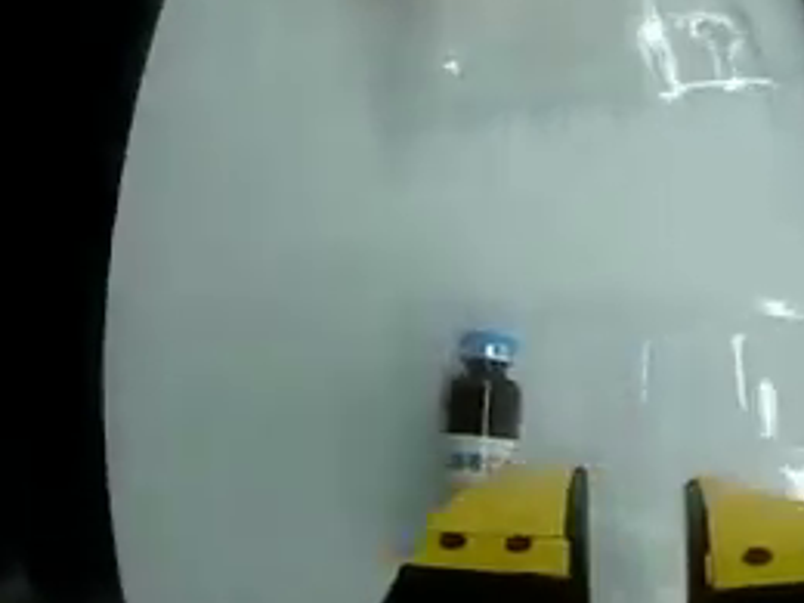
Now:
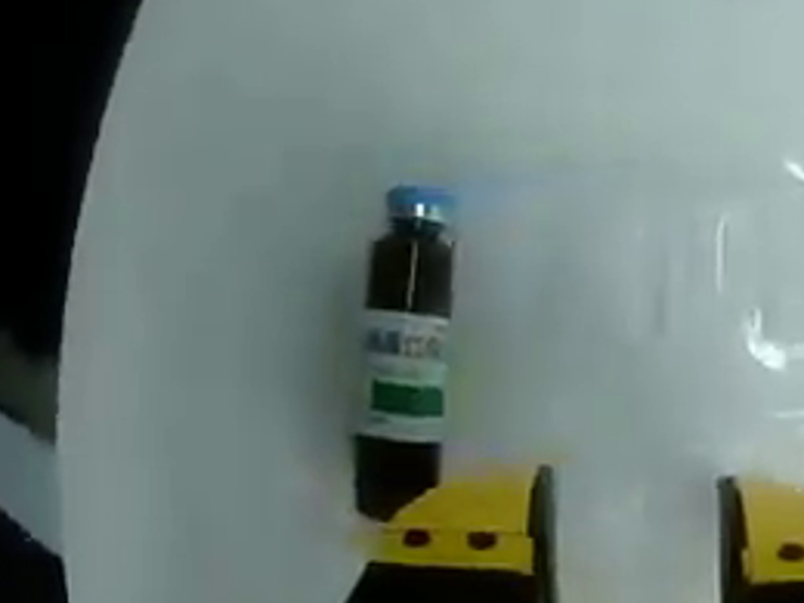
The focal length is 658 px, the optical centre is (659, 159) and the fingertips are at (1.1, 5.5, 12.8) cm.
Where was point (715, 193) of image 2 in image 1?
[668, 307]
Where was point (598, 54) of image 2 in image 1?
[537, 217]
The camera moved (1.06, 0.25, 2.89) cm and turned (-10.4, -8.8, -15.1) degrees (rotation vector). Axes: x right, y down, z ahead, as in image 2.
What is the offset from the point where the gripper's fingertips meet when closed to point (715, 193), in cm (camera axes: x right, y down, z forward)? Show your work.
Match in image 1: (668, 307)
Lens distortion: small
With the camera's turn undone = (668, 307) rotated by (10.4, 8.8, 15.1) degrees = (745, 198)
Shift in x = 745 − 715 = 30 px
Pixels from centre = 745 − 659 = 86 px
Depth = (focal length × move right − pixels from centre × move ahead) ÷ shift = (658 × 1.06 − 86 × 2.89) ÷ 30 = (697.48 − 248.54) ÷ 30 = 448.94 ÷ 30 = 15.0 cm
Right of the camera = (x − centre x) × depth ÷ focal length = (715 − 659) × 15.0 ÷ 658 = 1.3 cm
Down from the camera = (y − centre y) × depth ÷ focal length = (193 − 159) × 15.0 ÷ 658 = 0.8 cm
Offset = (right, down, depth) − fingertips = (1.3, 0.8, 15.0) − (1.1, 5.5, 12.8) = (0.2, -4.7, 2.2) cm
Between the fingers? no
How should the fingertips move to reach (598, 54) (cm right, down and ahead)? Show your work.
Match in image 1: (537, 217)
Lens distortion: small
With the camera's turn undone = (537, 217) rotated by (10.4, 8.8, 15.1) degrees = (643, 78)
Shift in x = 643 − 598 = 45 px
Pixels from centre = 643 − 659 = -16 px
Depth = (focal length × move right − pixels from centre × move ahead) ÷ shift = (658 × 1.06 − (-16) × 2.89) ÷ 45 = (697.48 − (-46.24)) ÷ 45 = 743.72 ÷ 45 = 16.5 cm
Right of the camera = (x − centre x) × depth ÷ focal length = (598 − 659) × 16.5 ÷ 658 = -1.5 cm
Down from the camera = (y − centre y) × depth ÷ focal length = (54 − 159) × 16.5 ÷ 658 = -2.6 cm
Offset = (right, down, depth) − fingertips = (-1.5, -2.6, 16.5) − (1.1, 5.5, 12.8) = (-2.6, -8.1, 3.7) cm
Between the fingers? no
